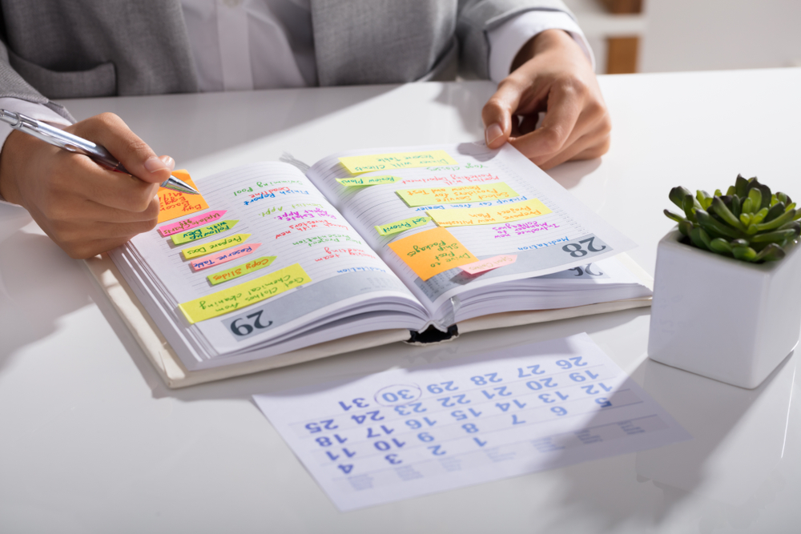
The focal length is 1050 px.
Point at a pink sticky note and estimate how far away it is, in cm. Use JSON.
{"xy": [223, 256], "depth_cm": 61.0}
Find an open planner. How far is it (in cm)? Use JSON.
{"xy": [360, 259], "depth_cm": 58.9}
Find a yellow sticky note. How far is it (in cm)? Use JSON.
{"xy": [243, 294], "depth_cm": 57.6}
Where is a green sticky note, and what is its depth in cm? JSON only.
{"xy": [240, 270], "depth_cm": 59.6}
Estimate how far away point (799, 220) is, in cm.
52.4
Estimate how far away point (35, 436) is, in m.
0.515
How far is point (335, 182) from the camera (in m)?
0.691
